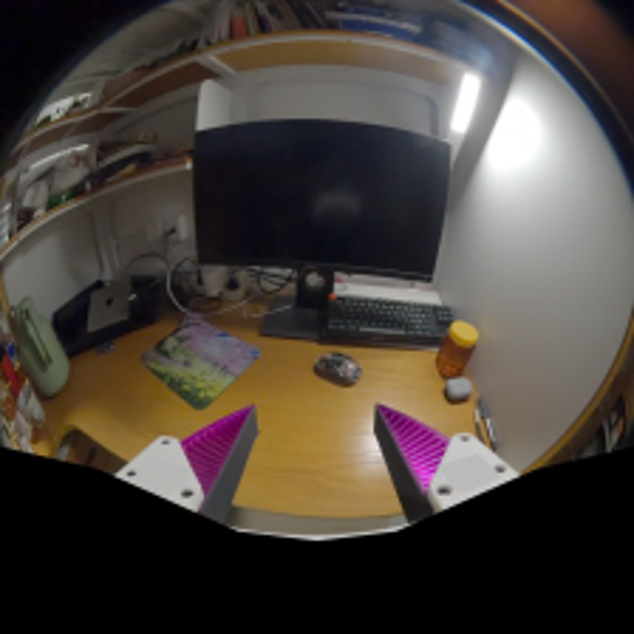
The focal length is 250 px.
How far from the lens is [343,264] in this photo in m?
0.53

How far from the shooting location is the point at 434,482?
6.8cm

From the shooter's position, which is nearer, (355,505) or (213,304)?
(355,505)

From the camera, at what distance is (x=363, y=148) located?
39.9 cm

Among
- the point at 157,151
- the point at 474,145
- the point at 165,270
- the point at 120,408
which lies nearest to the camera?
the point at 120,408

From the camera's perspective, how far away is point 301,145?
0.40 m

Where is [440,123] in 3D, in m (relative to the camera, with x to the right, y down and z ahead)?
(0.369, -0.580, 0.492)

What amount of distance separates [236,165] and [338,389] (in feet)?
1.69

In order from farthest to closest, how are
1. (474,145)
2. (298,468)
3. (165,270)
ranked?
(165,270), (474,145), (298,468)

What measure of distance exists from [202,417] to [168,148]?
2.671 ft

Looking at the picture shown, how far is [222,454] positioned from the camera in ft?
0.32

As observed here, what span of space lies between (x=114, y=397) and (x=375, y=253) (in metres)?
0.68

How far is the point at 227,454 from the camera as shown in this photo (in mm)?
96

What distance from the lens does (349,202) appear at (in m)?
0.46

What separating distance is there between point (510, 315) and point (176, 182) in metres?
1.03

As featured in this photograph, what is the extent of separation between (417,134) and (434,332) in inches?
18.98

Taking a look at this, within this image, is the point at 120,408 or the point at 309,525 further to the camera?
the point at 309,525

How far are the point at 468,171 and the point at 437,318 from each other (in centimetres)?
44.0

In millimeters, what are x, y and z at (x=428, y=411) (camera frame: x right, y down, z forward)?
(232, 199, 451)

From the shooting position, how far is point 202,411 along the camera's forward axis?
0.42 metres

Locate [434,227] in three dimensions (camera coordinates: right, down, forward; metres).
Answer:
(0.254, -0.191, 0.472)

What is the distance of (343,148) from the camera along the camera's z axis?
0.40m

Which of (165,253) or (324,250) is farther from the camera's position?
(165,253)
